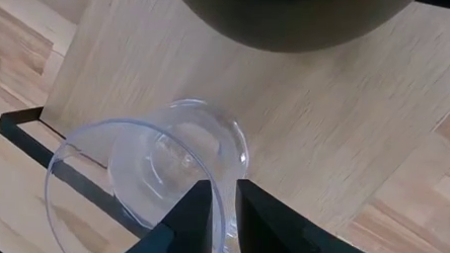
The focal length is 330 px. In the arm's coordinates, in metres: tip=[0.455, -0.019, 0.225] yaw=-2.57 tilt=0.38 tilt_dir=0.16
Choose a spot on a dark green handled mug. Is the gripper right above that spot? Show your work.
Dark green handled mug: at (289, 3)
Going straight down, the gripper lands at: (264, 142)
Offset right in the image ≈ 0.019 m
Offset up in the image ≈ 0.055 m
Image right, in the arm's axes = (cos(yaw), sin(yaw)) = (cos(-2.57), sin(-2.57)) = (-0.841, -0.541)
Image up, in the arm's axes = (-sin(yaw), cos(yaw)) = (0.541, -0.841)
Move = offset right × image right + offset up × image up = 0.019 × (-0.841, -0.541) + 0.055 × (0.541, -0.841) = (0.014, -0.057) m
New position = tip + move = (0.455, -0.019) + (0.014, -0.057) = (0.469, -0.076) m
Length of the move = √(0.014² + (-0.057)²) = 0.059 m
Lined up (within 0.02 m)? 0.059 ≥ 0.02, so no
